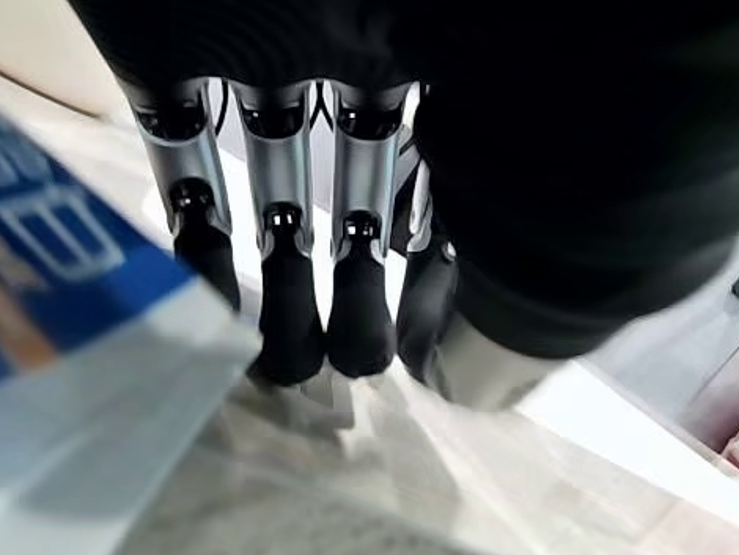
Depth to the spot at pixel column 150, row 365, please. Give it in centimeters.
approx. 10.1 cm
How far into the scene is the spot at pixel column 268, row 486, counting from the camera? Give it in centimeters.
approx. 9.6 cm
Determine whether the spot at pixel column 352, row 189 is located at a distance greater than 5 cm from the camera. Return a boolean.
true
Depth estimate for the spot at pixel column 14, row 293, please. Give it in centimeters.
approx. 9.4 cm
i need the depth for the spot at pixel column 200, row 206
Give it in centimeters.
approx. 12.5 cm
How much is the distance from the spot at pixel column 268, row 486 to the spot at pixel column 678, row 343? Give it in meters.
approx. 0.838 m
